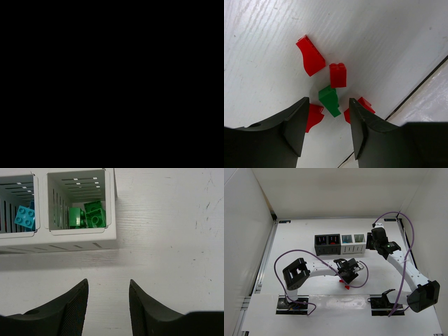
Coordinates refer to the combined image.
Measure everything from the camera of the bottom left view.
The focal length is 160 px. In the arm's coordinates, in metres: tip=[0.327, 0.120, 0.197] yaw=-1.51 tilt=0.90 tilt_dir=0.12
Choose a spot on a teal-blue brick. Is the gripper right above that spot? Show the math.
Teal-blue brick: at (25, 217)
Where the gripper would land: (118, 274)
Gap right in the image ≈ -0.152 m
Gap up in the image ≈ 0.098 m
Image right, in the arm's axes = (cos(yaw), sin(yaw)) = (cos(-1.51), sin(-1.51)) = (0.061, -0.998)
Image up, in the arm's axes = (-sin(yaw), cos(yaw)) = (0.998, 0.061)
Move = gap right × image right + gap up × image up = -0.152 × (0.061, -0.998) + 0.098 × (0.998, 0.061) = (0.089, 0.158) m
New position = tip + move = (0.327, 0.120) + (0.089, 0.158) = (0.416, 0.278) m
Length of the move = √(0.089² + 0.158²) = 0.181 m
Lined up (within 0.02 m)? 0.181 ≥ 0.02, so no
